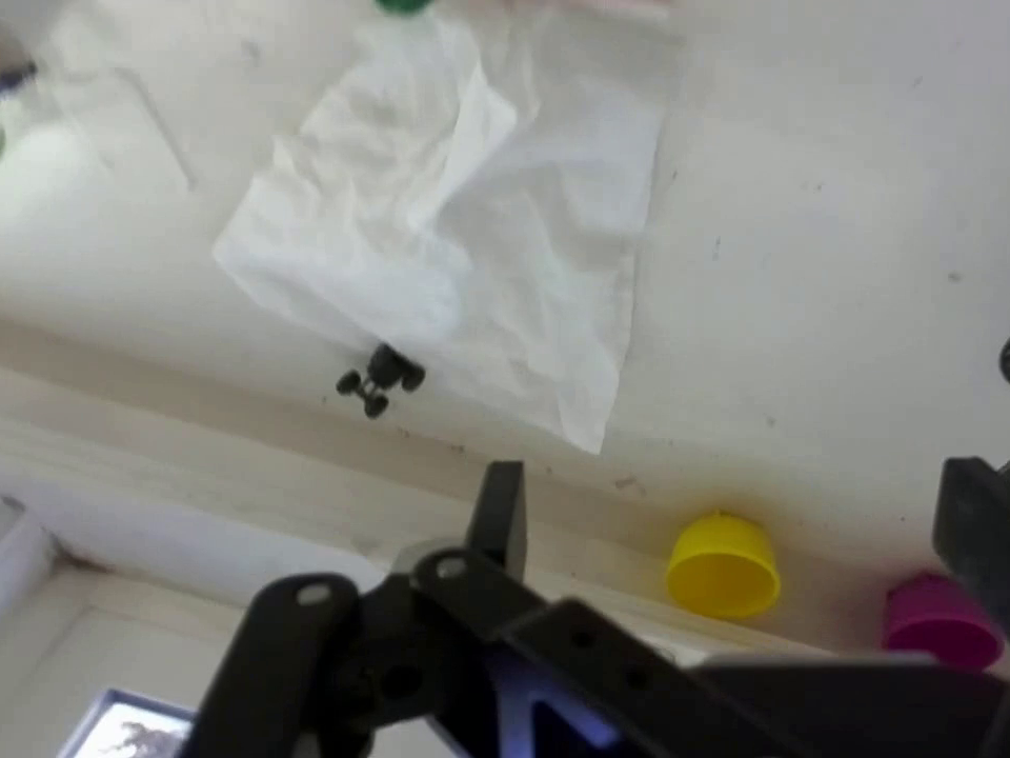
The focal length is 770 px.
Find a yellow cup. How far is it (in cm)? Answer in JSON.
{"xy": [724, 582], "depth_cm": 41.9}
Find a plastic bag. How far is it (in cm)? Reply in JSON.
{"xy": [439, 219], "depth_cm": 29.2}
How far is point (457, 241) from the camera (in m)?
0.304
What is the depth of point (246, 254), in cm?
34.2
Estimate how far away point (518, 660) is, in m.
0.090
